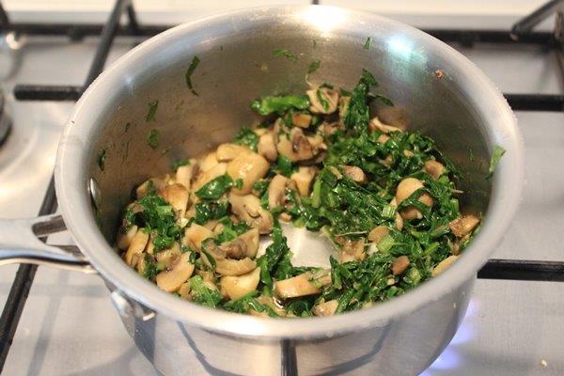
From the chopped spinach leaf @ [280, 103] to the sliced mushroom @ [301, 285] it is 3.7 inches.
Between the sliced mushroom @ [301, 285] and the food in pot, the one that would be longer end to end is the food in pot.
